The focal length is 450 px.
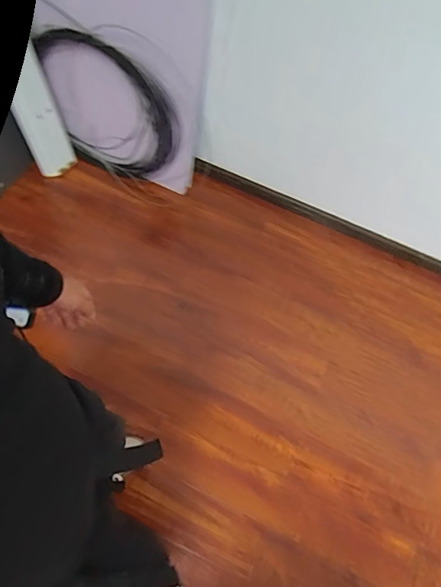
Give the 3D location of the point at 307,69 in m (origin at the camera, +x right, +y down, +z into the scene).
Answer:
(0.268, -0.686, 1.388)

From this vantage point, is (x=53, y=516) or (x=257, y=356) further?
(x=257, y=356)

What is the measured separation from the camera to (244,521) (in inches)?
47.49

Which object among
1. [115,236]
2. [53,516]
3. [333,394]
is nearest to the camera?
[53,516]

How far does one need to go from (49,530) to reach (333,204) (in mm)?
1538

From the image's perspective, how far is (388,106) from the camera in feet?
4.29

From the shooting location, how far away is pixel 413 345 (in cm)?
146.0

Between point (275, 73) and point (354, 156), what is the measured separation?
0.38 meters

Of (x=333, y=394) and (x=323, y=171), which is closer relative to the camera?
(x=333, y=394)

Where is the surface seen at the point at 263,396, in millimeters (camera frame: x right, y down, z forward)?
(129, 310, 1357)

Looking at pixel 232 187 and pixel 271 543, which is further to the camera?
pixel 232 187

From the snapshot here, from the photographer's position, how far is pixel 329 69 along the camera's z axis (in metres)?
1.33

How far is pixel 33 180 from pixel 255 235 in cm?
80.8

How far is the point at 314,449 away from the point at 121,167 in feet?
3.75

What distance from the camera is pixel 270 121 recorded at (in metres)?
1.63

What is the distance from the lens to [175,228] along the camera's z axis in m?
1.58

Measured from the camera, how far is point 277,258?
1.56 m

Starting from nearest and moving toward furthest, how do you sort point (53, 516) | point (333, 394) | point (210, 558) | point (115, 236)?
point (53, 516)
point (210, 558)
point (333, 394)
point (115, 236)

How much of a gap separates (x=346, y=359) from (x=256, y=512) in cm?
52.9

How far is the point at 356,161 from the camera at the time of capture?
1.53m

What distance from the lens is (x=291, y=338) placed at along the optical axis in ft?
4.74

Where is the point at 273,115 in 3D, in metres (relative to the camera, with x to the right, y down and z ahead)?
(0.189, -0.634, 1.612)

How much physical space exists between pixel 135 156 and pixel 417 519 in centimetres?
141.8
